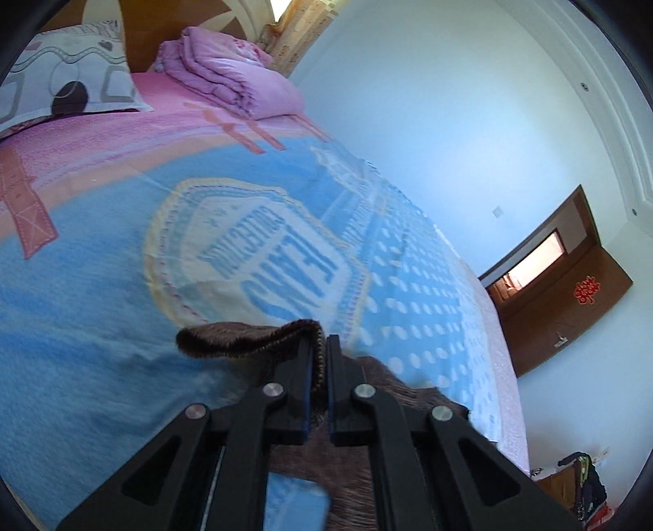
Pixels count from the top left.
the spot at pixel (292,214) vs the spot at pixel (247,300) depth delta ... 15cm
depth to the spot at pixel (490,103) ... 125cm
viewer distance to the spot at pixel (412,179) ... 183cm
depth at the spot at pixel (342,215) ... 53cm
